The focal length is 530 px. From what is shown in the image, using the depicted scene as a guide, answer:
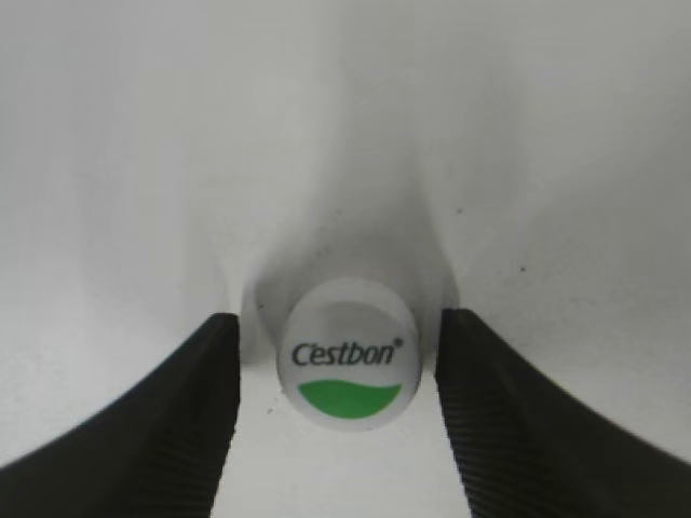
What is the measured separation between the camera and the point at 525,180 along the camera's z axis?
0.124 meters

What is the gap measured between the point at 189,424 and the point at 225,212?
0.197ft

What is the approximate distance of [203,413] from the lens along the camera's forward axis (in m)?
0.092

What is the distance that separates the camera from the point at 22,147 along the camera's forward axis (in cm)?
13.2

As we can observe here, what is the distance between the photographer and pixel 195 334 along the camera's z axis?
104mm

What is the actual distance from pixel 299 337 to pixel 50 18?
9.4cm

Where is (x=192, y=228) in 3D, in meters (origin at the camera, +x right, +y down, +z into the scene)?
(-0.039, -0.003, 0.134)

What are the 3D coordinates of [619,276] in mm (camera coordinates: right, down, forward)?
(65, 9, 128)

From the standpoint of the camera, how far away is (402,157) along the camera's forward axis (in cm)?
12.5

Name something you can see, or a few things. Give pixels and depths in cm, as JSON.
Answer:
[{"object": "cap", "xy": [346, 367], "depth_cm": 10.0}]

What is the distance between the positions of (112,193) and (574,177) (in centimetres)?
11.2

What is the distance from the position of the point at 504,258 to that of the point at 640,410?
0.054 meters

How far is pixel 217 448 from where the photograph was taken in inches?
3.98

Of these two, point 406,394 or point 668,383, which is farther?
point 668,383

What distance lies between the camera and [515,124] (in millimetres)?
121

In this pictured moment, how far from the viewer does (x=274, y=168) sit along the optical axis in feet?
0.421

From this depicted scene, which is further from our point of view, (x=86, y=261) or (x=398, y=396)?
(x=86, y=261)
